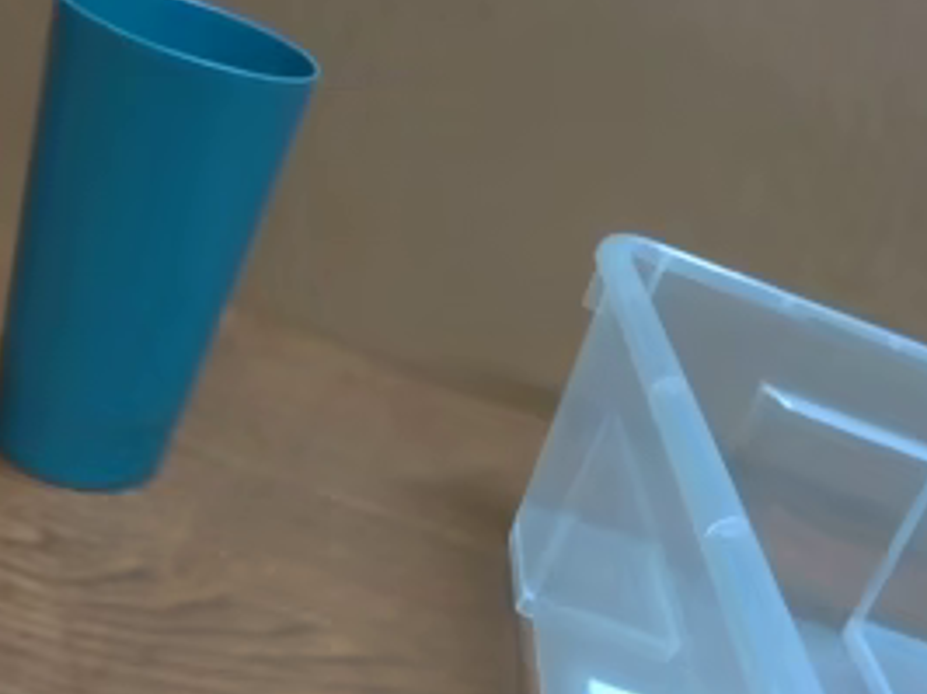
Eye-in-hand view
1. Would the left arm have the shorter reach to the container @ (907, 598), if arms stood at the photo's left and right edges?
No.
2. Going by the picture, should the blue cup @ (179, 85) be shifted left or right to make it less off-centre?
Right.
